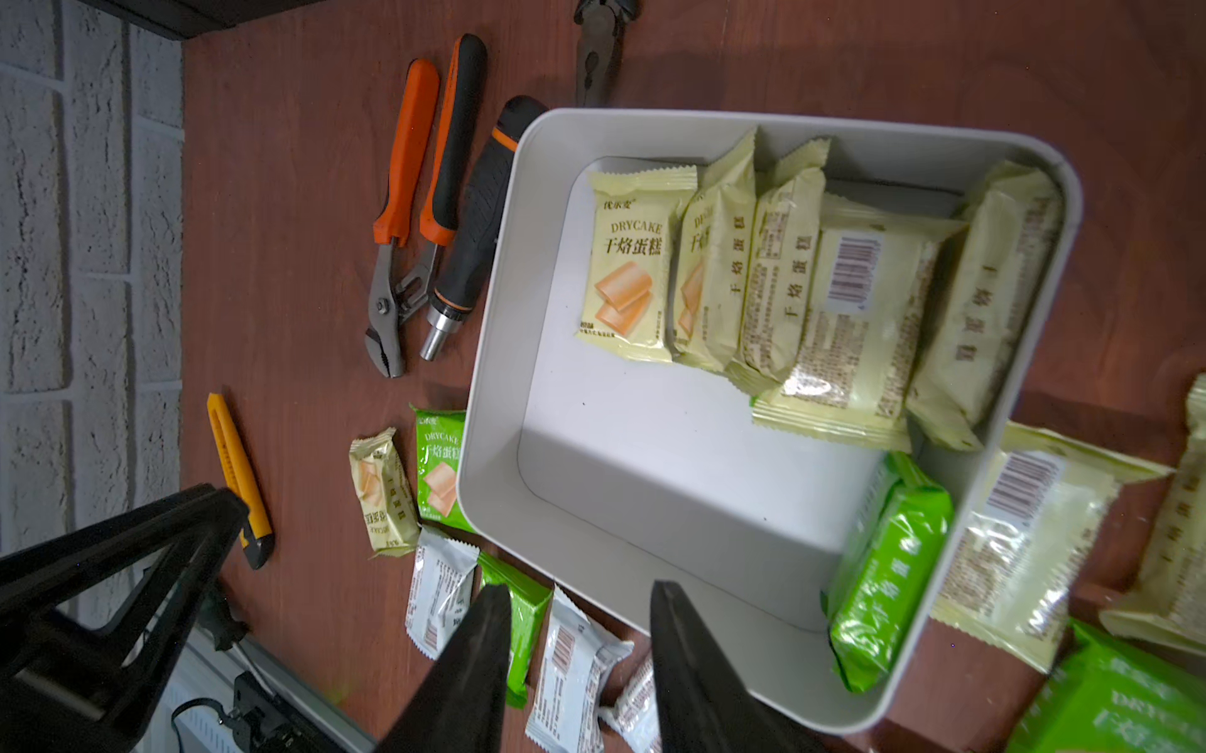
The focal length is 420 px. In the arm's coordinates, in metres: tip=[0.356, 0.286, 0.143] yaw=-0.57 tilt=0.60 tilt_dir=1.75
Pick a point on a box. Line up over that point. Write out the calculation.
Box: at (502, 364)
Where the gripper would land: (697, 471)
Error right in the picture ≈ -0.097 m
Error up in the picture ≈ 0.049 m
Picture right, in the arm's axes = (cos(yaw), sin(yaw)) = (cos(-0.57), sin(-0.57)) = (0.842, -0.540)
Picture up, in the arm's axes = (-sin(yaw), cos(yaw)) = (0.540, 0.842)
Move = error right · picture right + error up · picture up = -0.097 · (0.842, -0.540) + 0.049 · (0.540, 0.842) = (-0.055, 0.094) m
Target = tip + move = (0.356, 0.286) + (-0.055, 0.094) = (0.301, 0.380) m
Length of the move = √((-0.055)² + 0.094²) = 0.109 m
Already lined up (within 0.02 m)? 0.109 ≥ 0.02, so no
